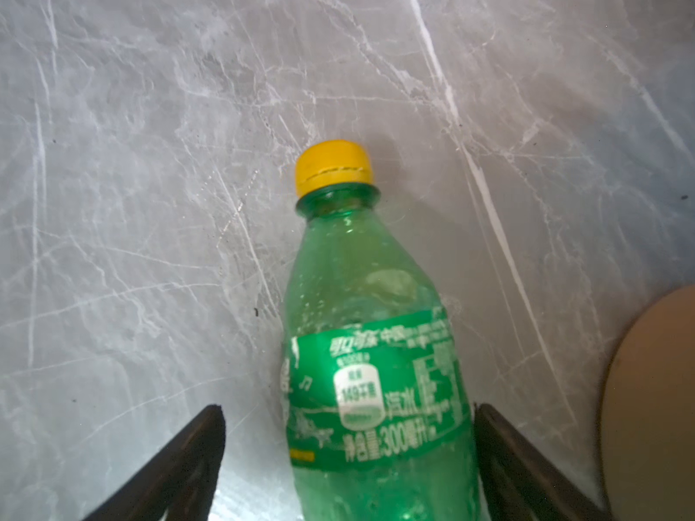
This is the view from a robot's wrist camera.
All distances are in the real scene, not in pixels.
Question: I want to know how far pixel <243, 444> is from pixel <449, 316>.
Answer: 4.1 inches

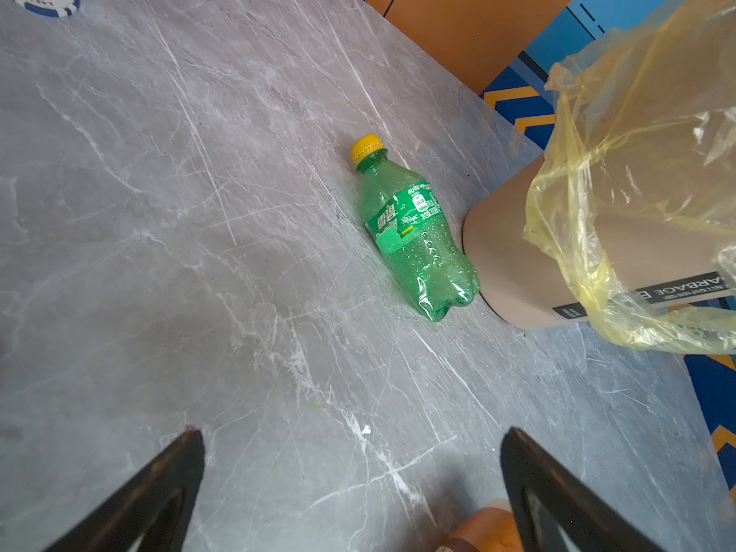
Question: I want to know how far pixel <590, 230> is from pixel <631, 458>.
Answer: 14.3 inches

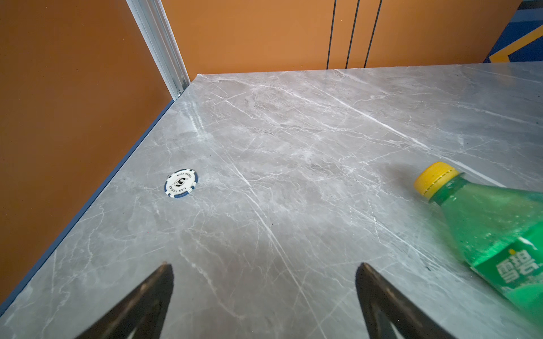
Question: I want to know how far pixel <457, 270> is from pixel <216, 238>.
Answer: 7.8 inches

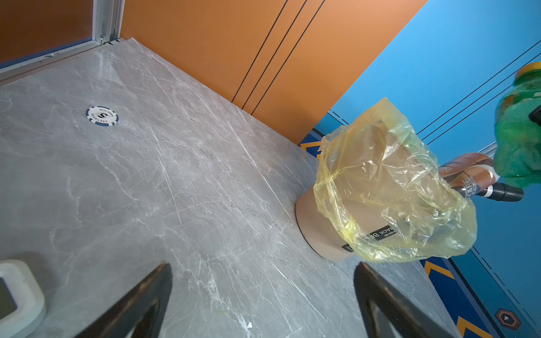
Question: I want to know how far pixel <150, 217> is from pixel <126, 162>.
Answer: 3.5 inches

